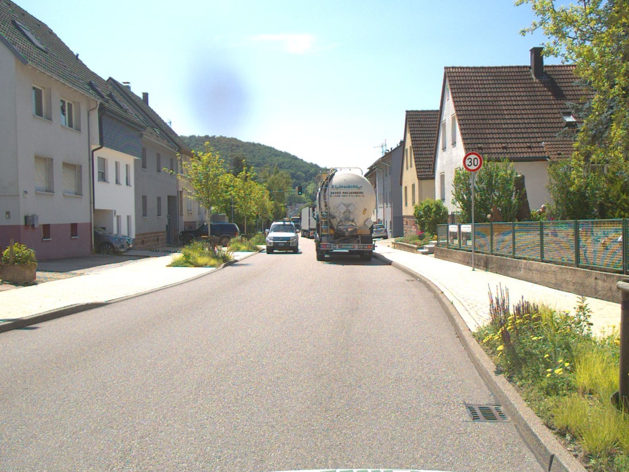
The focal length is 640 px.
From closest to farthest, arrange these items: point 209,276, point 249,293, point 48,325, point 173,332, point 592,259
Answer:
point 173,332 → point 48,325 → point 592,259 → point 249,293 → point 209,276

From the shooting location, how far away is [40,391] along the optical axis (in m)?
6.05

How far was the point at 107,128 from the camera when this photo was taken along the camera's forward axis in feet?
104

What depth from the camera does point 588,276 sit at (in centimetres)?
1196

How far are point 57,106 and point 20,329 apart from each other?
63.0 ft

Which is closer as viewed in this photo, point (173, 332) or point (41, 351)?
point (41, 351)

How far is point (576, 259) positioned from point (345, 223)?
1386 cm

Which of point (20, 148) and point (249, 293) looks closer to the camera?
point (249, 293)

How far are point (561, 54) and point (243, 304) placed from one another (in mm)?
8964

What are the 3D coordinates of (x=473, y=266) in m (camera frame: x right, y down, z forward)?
(5.00, 0.91, 19.95)

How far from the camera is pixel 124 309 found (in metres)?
11.8

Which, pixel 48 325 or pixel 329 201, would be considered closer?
pixel 48 325

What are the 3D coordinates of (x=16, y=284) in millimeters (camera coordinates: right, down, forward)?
(-7484, 1163, 16369)

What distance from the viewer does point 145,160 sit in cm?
4034

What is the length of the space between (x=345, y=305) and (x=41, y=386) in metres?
6.93

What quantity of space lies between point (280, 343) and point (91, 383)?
2716 mm

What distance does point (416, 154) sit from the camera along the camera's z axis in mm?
45675

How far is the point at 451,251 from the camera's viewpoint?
23.9 m

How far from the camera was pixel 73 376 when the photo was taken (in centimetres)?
663

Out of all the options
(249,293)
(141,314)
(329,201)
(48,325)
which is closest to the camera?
(48,325)

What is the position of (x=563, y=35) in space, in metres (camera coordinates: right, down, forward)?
(1.85, -1.43, 4.69)

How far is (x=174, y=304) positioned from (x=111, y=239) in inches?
787

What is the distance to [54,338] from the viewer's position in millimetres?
8833
